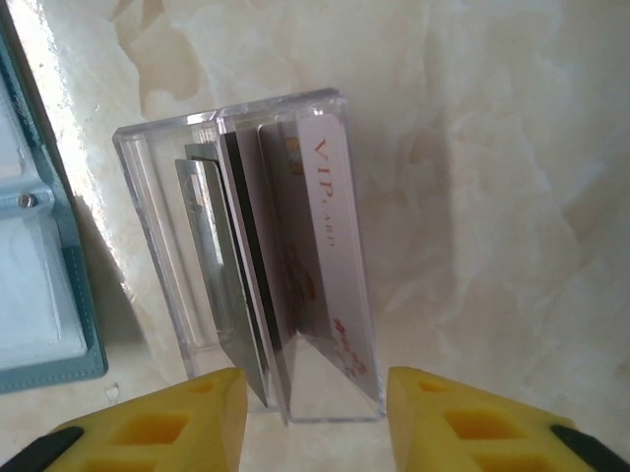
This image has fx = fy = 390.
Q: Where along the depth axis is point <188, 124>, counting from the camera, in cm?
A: 15.4 cm.
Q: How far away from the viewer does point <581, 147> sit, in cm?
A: 16.4 cm.
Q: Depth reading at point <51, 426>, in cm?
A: 19.6 cm.
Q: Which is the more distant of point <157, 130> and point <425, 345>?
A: Point <425, 345>.
